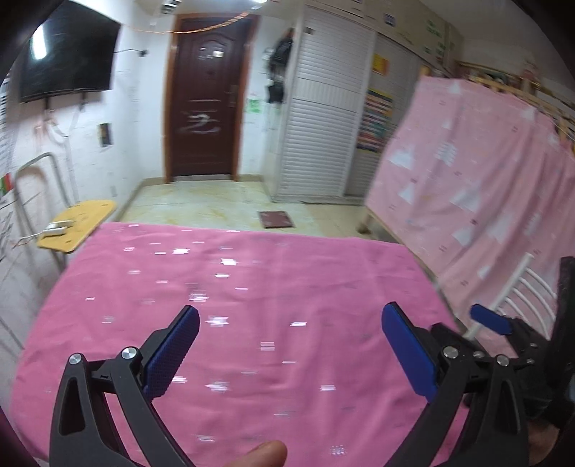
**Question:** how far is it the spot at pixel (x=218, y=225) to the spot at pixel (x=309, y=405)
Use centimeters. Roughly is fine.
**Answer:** 169 cm

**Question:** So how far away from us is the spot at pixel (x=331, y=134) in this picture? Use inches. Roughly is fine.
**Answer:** 74 in

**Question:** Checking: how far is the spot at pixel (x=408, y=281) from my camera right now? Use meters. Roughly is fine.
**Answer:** 0.31 m

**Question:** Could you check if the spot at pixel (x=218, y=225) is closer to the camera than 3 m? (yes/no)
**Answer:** Yes

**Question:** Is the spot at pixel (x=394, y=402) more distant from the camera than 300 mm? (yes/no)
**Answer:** No

